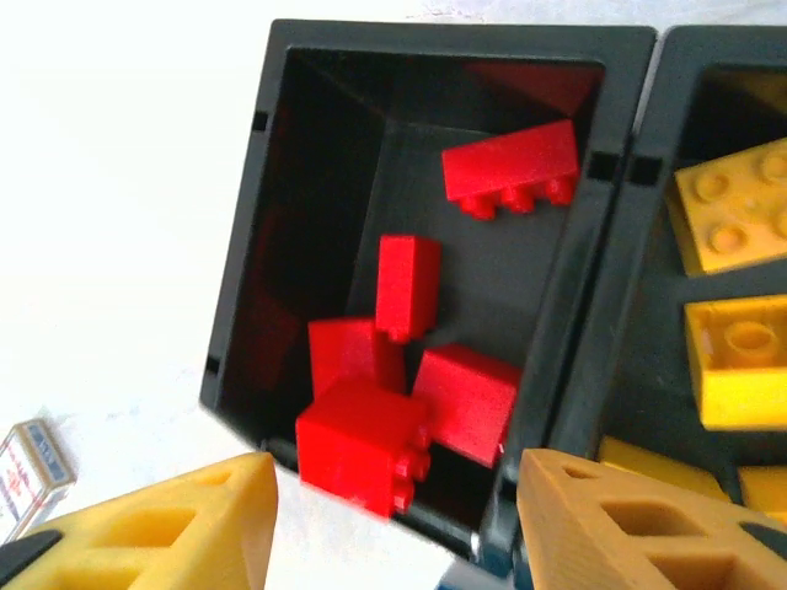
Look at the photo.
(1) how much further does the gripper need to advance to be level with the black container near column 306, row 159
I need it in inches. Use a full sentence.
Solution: The black container near column 306, row 159 lies ahead of the gripper tips, along the gripper axis, by 4.7 in.
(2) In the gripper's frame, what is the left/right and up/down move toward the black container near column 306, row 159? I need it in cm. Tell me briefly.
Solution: It's 3.3 cm to the left and 3.8 cm up.
